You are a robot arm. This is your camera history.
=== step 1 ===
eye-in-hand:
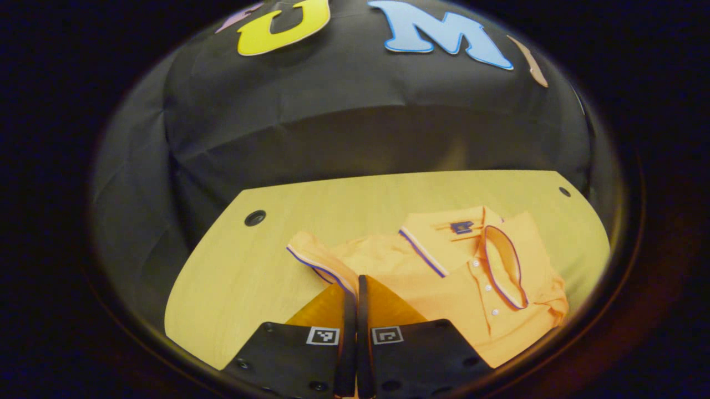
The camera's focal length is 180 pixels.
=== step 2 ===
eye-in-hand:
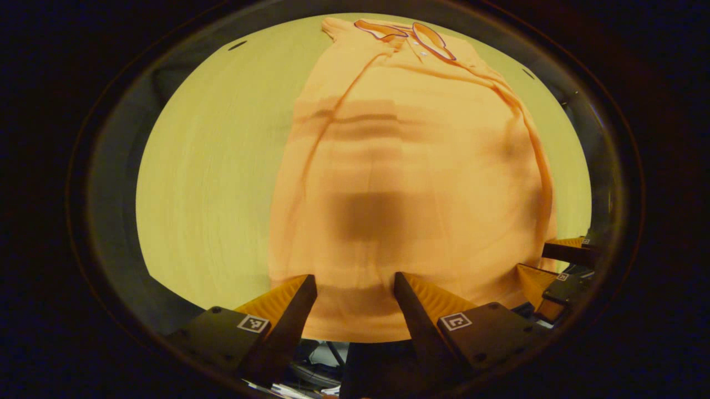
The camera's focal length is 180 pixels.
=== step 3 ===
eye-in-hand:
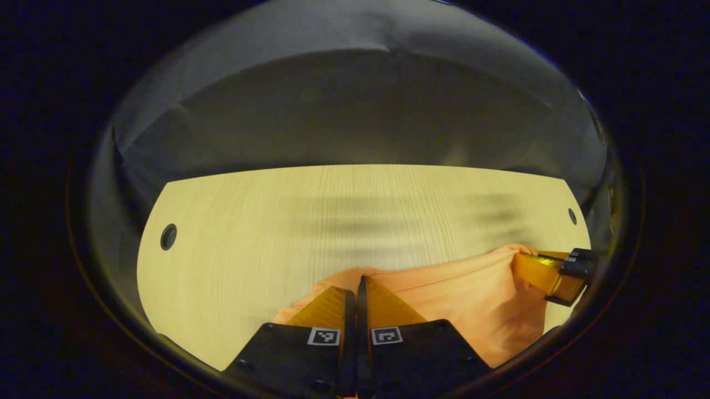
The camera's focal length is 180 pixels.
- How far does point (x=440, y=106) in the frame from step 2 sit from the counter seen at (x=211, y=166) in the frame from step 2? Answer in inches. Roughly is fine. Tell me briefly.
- Around 11 inches.
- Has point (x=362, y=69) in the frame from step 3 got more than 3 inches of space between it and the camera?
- yes
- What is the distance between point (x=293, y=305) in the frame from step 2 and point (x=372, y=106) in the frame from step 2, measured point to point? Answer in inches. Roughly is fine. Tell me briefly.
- Just about 8 inches.
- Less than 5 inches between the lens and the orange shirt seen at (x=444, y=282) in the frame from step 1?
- no
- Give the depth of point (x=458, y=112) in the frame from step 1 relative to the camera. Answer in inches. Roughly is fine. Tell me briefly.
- 14 inches from the camera.
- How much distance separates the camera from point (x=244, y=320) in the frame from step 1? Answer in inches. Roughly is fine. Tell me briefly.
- Somewhere near 6 inches.
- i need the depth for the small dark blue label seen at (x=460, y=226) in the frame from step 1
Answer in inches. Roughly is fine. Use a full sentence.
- The camera is 10 inches from the small dark blue label seen at (x=460, y=226) in the frame from step 1.
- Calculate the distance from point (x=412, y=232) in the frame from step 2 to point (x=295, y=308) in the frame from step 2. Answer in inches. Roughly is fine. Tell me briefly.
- They're about 4 inches apart.
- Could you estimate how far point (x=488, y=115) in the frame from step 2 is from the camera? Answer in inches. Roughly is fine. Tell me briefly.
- Maybe 6 inches.
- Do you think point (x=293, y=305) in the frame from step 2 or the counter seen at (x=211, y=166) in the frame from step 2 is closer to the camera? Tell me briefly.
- Point (x=293, y=305) in the frame from step 2, it seems.
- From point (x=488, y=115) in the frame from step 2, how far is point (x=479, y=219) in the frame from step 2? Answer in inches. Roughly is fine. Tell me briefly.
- About 6 inches.
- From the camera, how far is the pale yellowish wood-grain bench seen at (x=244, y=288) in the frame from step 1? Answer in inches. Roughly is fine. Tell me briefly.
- 8 inches, roughly.
